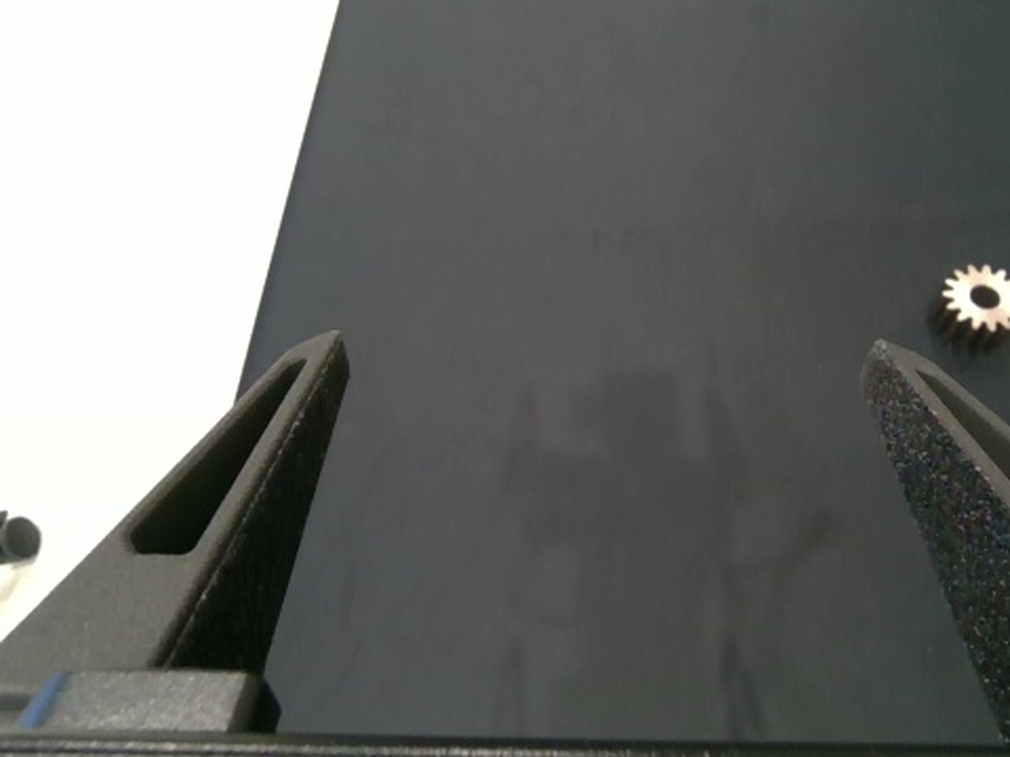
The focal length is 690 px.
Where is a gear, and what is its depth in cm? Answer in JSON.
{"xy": [981, 305], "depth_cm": 37.9}
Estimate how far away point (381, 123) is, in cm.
52.6
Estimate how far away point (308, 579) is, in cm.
37.5
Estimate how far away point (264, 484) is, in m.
0.088
